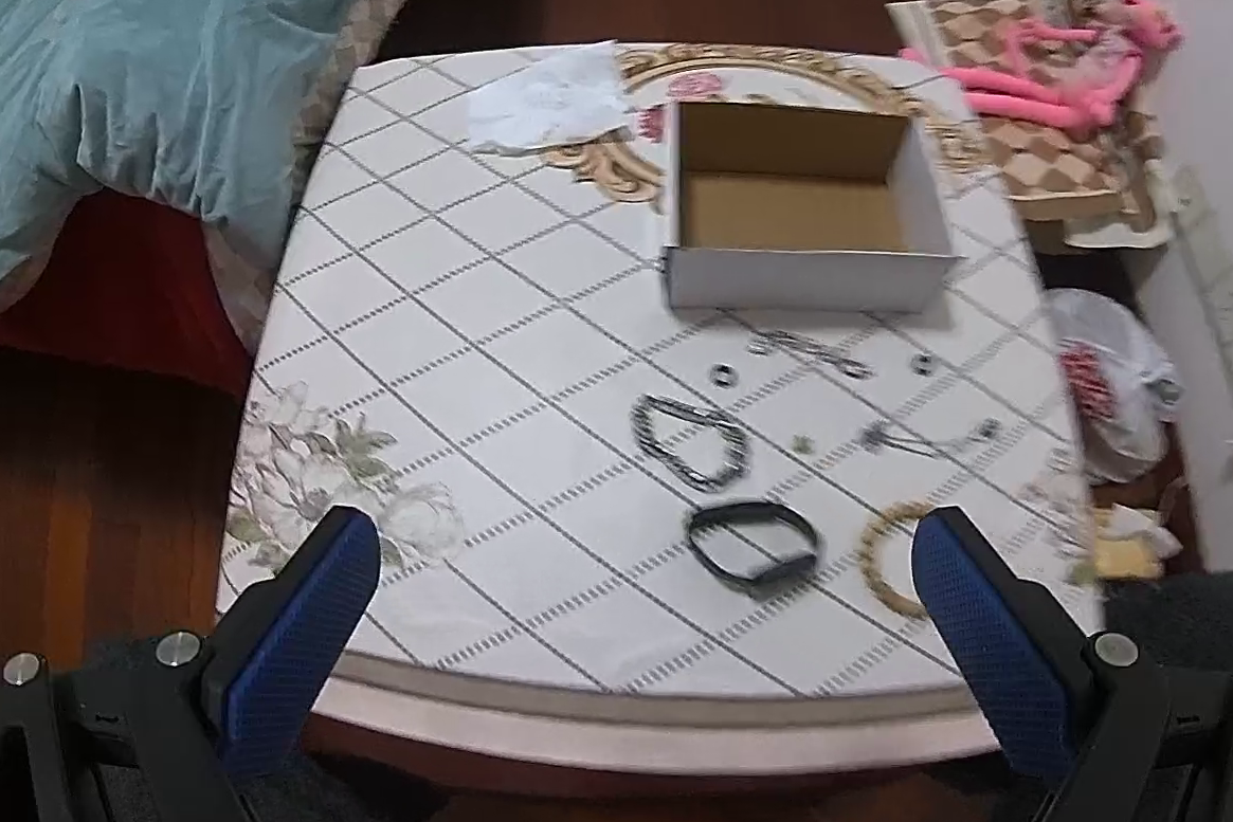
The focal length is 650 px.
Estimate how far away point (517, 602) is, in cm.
33.1
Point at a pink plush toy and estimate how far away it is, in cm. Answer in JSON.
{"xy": [1134, 30], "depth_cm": 67.2}
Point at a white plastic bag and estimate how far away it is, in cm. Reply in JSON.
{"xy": [1122, 379], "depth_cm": 66.2}
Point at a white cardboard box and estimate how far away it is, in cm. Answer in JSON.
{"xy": [793, 207], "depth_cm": 45.0}
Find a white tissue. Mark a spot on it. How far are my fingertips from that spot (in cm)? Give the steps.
Where the fingertips would meet: at (640, 491), depth ≈ 13.1 cm
White tissue: at (569, 97), depth ≈ 49.1 cm
Forward = object depth - fingertip depth = 49.1 - 13.1 = 36.0 cm
Right of the fingertips ≈ -5.7 cm
Down from the fingertips ≈ -21.2 cm
Distance = √(forward² + right² + down²) = √(36.0² + (-5.7)² + (-21.2)²) = 42.2 cm
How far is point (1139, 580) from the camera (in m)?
0.65
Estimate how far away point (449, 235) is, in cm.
44.2
